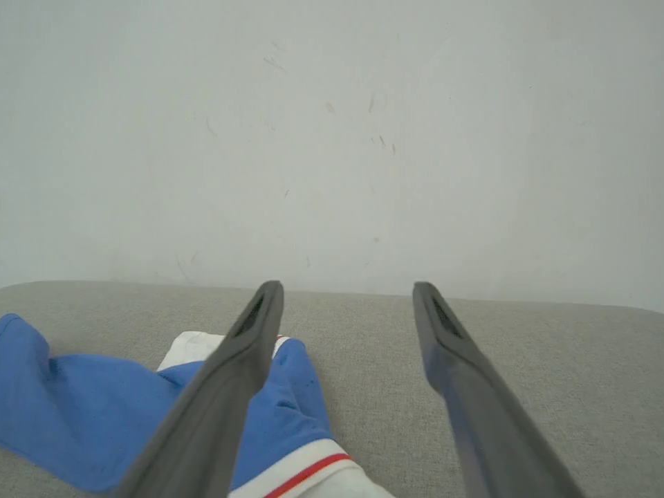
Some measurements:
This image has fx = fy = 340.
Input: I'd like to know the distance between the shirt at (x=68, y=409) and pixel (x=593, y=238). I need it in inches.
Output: 26.7in.
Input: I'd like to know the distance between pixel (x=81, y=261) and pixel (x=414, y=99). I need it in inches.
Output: 29.0in.
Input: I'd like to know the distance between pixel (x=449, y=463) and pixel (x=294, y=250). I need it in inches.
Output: 18.0in.
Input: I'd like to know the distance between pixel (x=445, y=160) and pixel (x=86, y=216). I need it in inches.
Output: 27.0in.
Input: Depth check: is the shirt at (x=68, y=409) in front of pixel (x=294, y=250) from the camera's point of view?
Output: Yes.
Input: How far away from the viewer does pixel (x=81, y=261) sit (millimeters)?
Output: 743mm.
